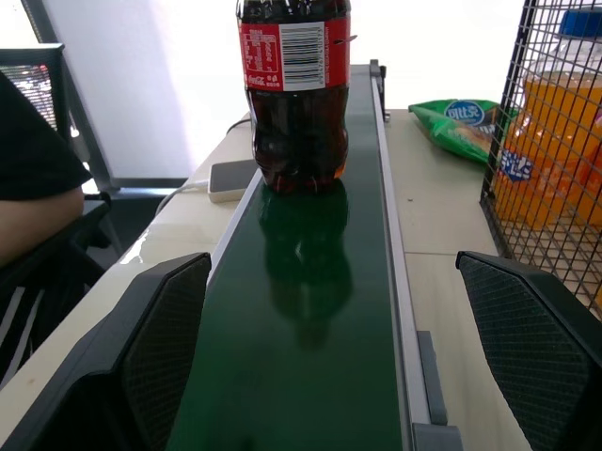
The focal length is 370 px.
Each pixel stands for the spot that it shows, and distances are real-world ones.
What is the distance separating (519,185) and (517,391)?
0.258 metres

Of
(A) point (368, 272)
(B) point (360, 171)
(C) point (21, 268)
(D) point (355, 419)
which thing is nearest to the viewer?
(D) point (355, 419)

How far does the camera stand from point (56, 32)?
0.885 meters

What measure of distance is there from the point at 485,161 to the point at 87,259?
65.7cm

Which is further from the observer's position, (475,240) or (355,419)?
(475,240)

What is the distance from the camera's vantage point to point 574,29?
0.800 ft

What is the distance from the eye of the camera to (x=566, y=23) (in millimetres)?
246

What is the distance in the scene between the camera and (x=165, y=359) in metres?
0.070

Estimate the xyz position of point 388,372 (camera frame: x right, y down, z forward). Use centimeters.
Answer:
(3.1, 5.1, 12.9)

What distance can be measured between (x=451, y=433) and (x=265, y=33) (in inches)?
7.35

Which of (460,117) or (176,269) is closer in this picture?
(176,269)

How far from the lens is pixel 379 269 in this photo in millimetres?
174

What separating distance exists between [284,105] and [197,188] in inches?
9.50

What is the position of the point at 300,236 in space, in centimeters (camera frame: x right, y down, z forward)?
(0.0, 0.5, 20.2)

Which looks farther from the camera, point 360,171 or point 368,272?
point 360,171

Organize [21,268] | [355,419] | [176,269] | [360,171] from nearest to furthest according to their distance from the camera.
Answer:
[176,269] → [355,419] → [360,171] → [21,268]

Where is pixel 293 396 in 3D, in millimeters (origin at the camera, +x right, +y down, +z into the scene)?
(-2, 57, 124)

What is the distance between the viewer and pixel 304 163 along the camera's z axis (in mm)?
224

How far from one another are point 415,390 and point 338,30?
0.170 m

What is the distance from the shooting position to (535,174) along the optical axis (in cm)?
27.4

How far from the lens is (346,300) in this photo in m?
0.160

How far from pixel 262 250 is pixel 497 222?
0.225 metres

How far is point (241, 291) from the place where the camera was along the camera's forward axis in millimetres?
168
